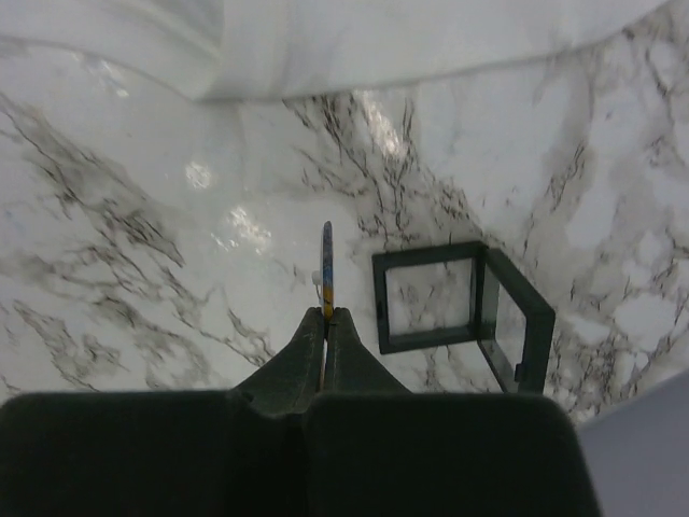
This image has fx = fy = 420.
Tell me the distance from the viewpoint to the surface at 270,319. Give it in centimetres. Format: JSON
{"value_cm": 26.6}

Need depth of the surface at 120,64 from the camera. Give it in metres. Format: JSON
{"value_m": 0.194}

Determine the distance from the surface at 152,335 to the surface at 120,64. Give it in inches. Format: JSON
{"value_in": 6.1}

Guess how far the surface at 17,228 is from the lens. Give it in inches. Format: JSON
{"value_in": 8.8}

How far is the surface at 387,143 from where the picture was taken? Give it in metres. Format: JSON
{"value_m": 0.224}

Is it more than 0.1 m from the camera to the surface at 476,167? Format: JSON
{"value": true}

